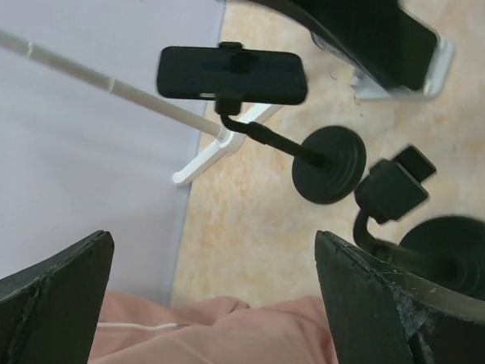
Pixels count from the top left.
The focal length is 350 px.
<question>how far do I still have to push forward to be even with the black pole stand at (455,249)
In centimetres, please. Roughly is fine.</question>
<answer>10 centimetres.</answer>
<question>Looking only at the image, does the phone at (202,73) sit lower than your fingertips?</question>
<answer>No.</answer>
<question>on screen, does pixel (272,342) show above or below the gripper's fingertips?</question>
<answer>Pixel (272,342) appears below the gripper's fingertips in the picture.</answer>
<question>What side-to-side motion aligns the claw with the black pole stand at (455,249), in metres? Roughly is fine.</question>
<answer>Should be 0.24 metres to the right.</answer>
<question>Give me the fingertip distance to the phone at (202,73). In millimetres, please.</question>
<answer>Distance is 242 millimetres.</answer>
